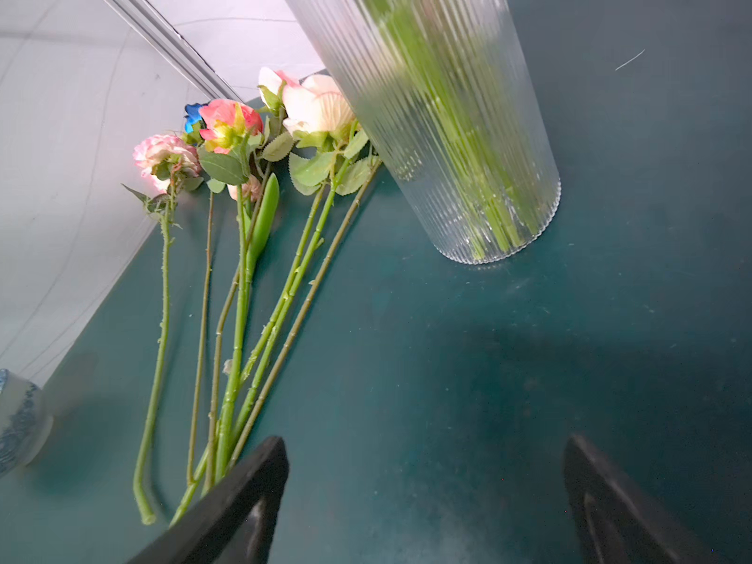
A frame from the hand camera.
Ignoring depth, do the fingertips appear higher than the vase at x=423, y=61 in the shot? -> No.
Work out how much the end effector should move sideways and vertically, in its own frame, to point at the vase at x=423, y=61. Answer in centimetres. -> It's 0.1 cm right and 10.3 cm up.
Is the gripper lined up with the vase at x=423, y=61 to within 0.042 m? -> No
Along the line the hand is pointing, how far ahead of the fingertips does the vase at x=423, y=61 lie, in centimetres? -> 8.5 cm in the pointing direction.
